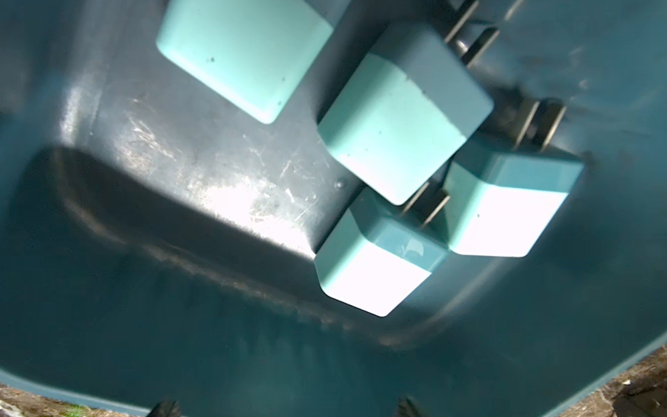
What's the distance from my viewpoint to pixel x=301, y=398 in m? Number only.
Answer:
0.142
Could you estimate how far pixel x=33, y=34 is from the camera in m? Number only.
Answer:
0.086
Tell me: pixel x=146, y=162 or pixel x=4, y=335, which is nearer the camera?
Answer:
pixel x=4, y=335
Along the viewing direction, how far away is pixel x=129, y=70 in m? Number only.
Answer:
0.107
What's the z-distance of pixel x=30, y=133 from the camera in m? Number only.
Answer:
0.098
